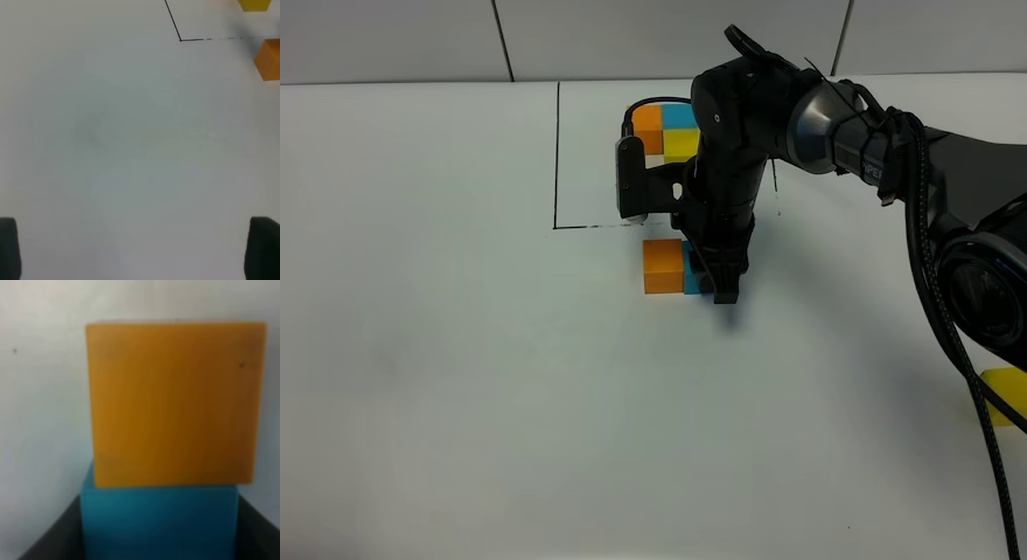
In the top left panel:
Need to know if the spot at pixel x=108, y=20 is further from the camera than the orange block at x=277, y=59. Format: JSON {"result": true}
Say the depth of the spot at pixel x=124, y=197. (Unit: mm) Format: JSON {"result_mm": 369}
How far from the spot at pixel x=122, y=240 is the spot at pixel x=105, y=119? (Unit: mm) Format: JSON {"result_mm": 149}
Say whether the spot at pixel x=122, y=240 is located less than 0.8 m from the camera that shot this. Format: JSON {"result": true}
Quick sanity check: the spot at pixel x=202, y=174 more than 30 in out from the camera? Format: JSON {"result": false}
